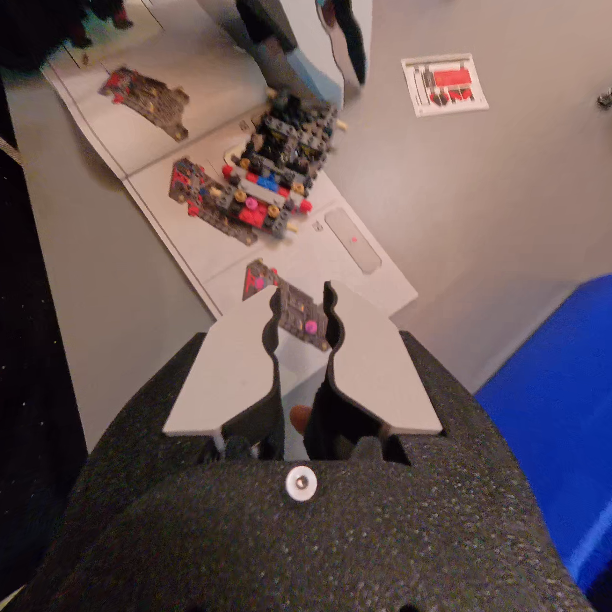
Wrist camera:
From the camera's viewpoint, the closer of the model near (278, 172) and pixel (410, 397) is pixel (410, 397).
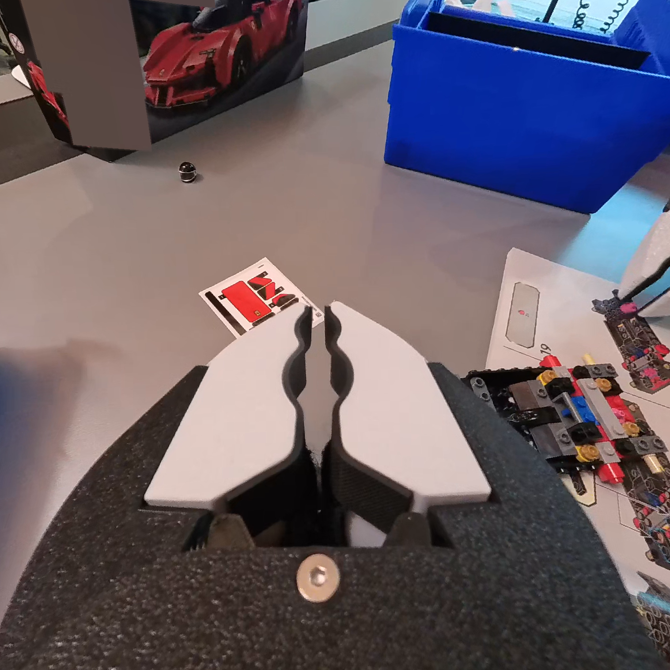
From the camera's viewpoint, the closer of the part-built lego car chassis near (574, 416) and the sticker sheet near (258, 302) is the part-built lego car chassis.
